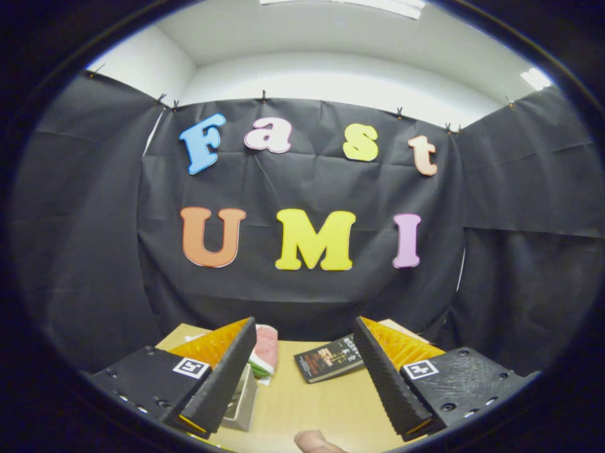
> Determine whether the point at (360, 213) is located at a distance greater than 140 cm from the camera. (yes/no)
No.
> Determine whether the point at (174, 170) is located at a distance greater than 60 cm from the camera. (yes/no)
Yes.
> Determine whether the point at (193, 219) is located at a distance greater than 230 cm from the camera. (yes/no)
No.
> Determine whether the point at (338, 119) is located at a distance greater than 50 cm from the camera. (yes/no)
Yes.
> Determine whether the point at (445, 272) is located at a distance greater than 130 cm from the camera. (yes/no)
No.
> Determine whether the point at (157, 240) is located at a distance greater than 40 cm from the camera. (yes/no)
Yes.
